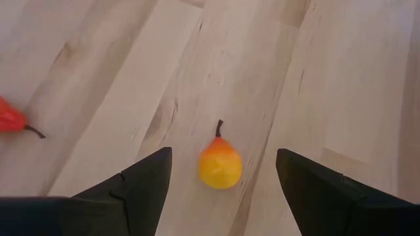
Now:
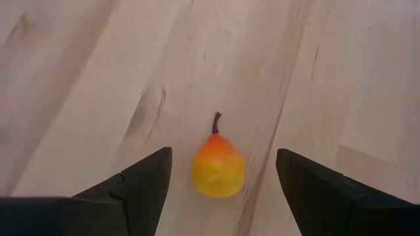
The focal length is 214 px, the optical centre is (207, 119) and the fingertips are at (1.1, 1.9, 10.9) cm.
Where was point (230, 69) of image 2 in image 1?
[231, 84]
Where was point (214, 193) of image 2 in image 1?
[216, 184]
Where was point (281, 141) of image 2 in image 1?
[274, 144]
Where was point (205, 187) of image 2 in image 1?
[209, 180]
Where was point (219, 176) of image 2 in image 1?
[220, 170]
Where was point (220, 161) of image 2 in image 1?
[222, 158]
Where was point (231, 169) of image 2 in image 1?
[231, 165]
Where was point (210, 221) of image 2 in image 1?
[213, 209]
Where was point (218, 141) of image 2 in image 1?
[220, 143]
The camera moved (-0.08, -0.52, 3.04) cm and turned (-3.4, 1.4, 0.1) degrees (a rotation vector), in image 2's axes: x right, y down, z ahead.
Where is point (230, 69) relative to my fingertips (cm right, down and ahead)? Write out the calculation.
Same point in image 1: (231, 84)
Lens distortion: small
Without the rotation = (231, 84) rotated by (3.4, -1.4, -0.1) degrees = (226, 71)
Disparity in x = 226 - 230 = -4 px, too small to triangulate
Depth ~ 15.0 cm
Right of the camera = (x - centre x) * depth / focal length = (230 - 207) * 15.0 / 214 = 1.6 cm
Down from the camera = (y - centre y) * depth / focal length = (69 - 119) * 15.0 / 214 = -3.5 cm
Offset = (right, down, depth) - fingertips = (1.6, -3.5, 15.0) - (1.1, 1.9, 10.9) = (0.5, -5.4, 4.1) cm
Between the fingers? no
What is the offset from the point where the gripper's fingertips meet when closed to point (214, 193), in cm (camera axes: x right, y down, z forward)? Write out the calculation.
Same point in image 1: (216, 184)
Lens distortion: small
Without the rotation = (216, 184) rotated by (3.4, -1.4, -0.1) degrees = (211, 170)
Disparity in y = 170 - 193 = -23 px
Pixels from centre = 170 - 119 = 51 px
Depth = (focal length * move down - pixels from centre * move ahead) / disparity = (214 * (-0.52) - 51 * 3.04) / (-23) = (-111.28 - 155.04) / (-23) = -266.32 / (-23) = 11.6 cm
Right of the camera = (x - centre x) * depth / focal length = (214 - 207) * 11.6 / 214 = 0.4 cm
Down from the camera = (y - centre y) * depth / focal length = (193 - 119) * 11.6 / 214 = 4.0 cm
Offset = (right, down, depth) - fingertips = (0.4, 4.0, 11.6) - (1.1, 1.9, 10.9) = (-0.7, 2.1, 0.7) cm
Between the fingers? no
